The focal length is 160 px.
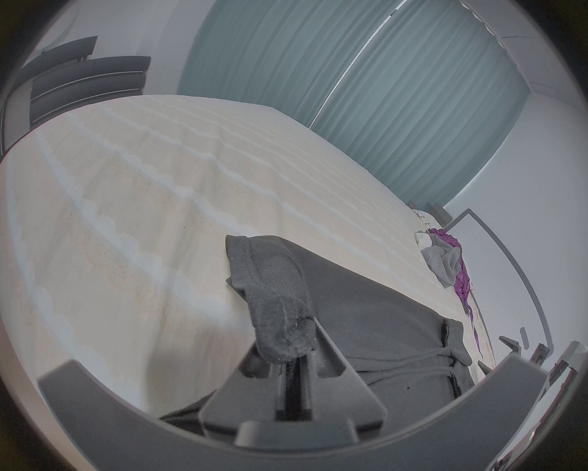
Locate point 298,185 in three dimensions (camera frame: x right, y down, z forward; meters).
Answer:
(0.009, -0.087, 0.273)

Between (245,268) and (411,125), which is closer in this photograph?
(245,268)

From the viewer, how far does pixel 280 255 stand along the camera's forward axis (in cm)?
11.9

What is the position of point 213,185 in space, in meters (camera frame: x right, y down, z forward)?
(-0.091, -0.057, 0.165)

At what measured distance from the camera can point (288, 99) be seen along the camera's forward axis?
3.831 feet

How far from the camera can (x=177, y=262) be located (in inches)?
3.93

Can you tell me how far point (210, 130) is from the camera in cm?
25.1

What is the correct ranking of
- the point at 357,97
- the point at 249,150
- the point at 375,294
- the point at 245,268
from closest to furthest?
the point at 245,268 → the point at 375,294 → the point at 249,150 → the point at 357,97

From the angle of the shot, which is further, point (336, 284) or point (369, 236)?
point (369, 236)

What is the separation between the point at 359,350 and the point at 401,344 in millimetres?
74

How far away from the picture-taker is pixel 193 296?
0.300 ft

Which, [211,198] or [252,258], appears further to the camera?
[211,198]

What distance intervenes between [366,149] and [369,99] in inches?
17.87

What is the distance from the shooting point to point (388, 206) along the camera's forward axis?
622 mm

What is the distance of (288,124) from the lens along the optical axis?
0.731 metres

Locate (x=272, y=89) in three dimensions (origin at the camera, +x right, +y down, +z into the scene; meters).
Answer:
(-0.196, -1.335, 1.124)

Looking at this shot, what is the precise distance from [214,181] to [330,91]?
5.012 feet

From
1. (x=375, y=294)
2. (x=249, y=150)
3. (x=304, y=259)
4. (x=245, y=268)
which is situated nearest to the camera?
(x=245, y=268)

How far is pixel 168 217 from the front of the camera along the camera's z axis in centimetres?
11.4

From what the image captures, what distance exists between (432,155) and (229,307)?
1912 mm

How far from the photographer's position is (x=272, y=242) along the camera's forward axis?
128 mm

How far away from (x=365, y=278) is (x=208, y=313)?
0.168m

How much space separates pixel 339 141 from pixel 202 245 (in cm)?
156.8
